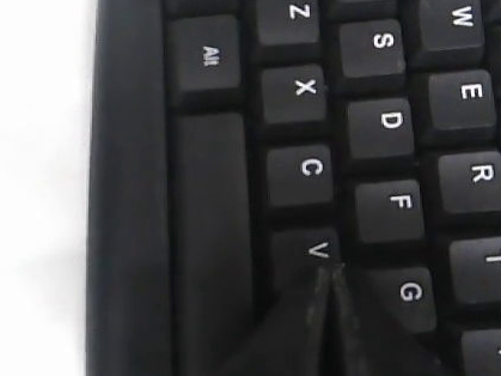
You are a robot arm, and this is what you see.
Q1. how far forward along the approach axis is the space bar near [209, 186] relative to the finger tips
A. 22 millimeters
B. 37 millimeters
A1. A

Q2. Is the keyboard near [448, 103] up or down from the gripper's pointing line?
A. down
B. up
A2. B

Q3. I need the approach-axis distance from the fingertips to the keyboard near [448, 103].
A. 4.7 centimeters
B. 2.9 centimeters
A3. B

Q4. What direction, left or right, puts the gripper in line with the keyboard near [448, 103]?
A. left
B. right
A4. B

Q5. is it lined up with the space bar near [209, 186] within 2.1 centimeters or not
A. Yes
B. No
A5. B

